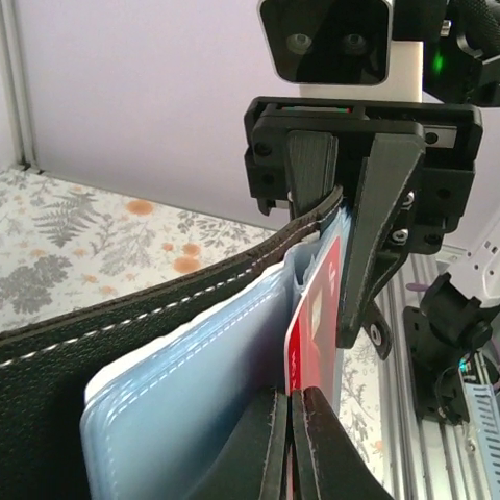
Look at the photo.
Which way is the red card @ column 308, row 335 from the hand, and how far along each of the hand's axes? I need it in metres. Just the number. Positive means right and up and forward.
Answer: (0.004, 0.006, 0.019)
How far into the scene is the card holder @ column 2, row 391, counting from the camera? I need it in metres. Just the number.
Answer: 0.055
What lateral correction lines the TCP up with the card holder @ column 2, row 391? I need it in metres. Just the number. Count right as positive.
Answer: -0.036
